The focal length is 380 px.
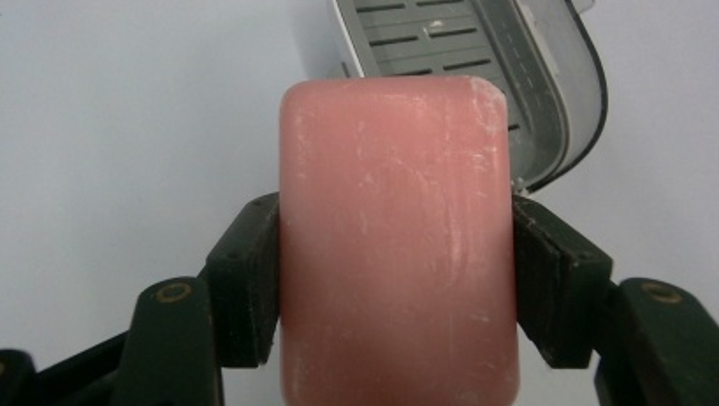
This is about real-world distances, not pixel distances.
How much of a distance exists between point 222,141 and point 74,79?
0.085 metres

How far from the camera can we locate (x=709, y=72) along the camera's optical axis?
19.9 cm

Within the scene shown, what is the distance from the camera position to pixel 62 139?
0.618ft

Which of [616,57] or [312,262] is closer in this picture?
[312,262]

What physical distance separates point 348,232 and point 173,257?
0.432 feet

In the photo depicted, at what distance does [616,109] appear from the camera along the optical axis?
19.5cm

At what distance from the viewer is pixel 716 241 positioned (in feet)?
0.599

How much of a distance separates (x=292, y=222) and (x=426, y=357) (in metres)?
0.039

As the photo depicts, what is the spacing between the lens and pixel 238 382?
0.552ft

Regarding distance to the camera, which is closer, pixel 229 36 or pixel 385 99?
pixel 385 99

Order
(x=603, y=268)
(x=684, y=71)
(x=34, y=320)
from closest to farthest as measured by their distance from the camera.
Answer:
(x=603, y=268) < (x=34, y=320) < (x=684, y=71)

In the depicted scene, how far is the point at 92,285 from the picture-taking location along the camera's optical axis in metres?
0.175

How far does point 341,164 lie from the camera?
8.0 centimetres

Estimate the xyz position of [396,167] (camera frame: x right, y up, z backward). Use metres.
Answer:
(0.008, 0.007, -0.079)

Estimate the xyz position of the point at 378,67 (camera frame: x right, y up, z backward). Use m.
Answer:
(0.009, 0.061, -0.170)

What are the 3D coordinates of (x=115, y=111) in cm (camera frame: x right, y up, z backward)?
(-12.3, 4.6, -19.1)

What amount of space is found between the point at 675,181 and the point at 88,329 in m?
0.288

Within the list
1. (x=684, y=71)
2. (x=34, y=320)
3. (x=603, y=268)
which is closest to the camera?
(x=603, y=268)

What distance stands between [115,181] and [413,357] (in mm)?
173

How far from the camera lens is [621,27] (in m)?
0.204

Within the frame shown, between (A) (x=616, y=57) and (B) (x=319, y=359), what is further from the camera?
(A) (x=616, y=57)

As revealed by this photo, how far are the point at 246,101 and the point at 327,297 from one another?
0.144 m

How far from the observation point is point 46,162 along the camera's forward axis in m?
0.186
